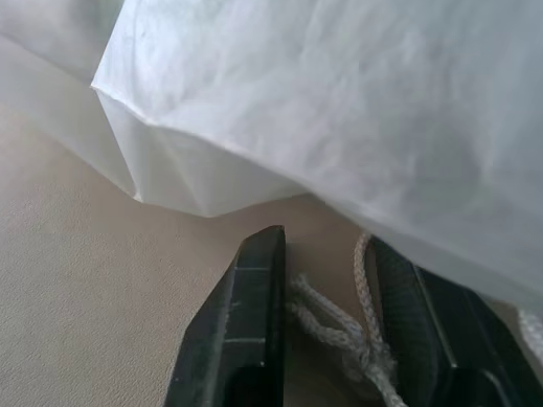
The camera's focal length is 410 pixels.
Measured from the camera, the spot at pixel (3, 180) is 13 cm away.
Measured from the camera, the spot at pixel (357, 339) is 8 cm away.
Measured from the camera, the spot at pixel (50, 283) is 10 cm away.
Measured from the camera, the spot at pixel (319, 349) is 8 cm away.
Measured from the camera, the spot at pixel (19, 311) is 10 cm away.
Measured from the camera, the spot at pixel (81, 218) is 12 cm away.
